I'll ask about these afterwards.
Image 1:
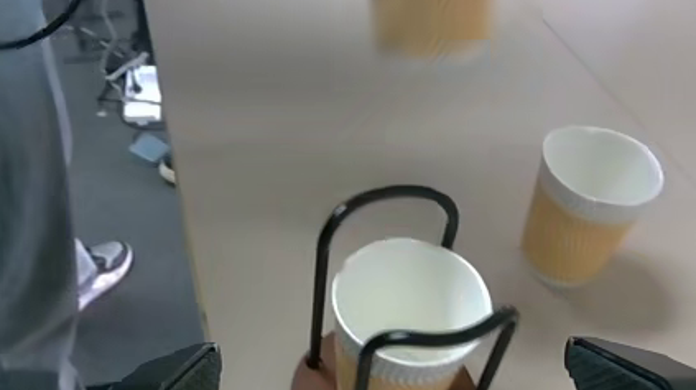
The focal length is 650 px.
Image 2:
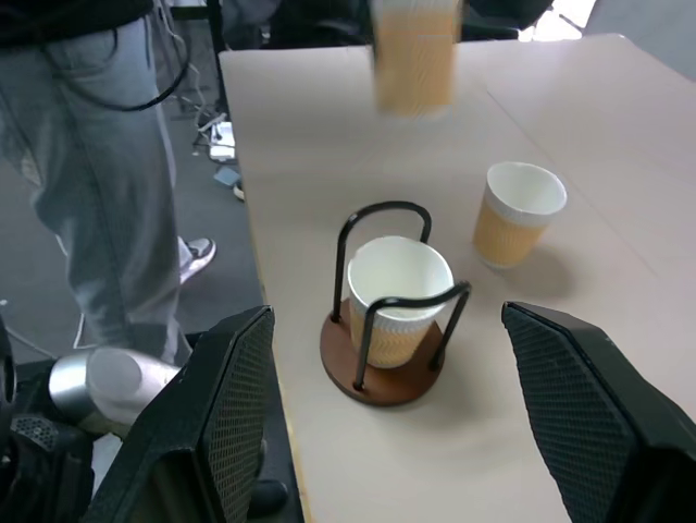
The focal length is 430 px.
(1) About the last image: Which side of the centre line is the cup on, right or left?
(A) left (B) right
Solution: B
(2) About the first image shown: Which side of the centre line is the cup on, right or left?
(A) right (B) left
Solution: A
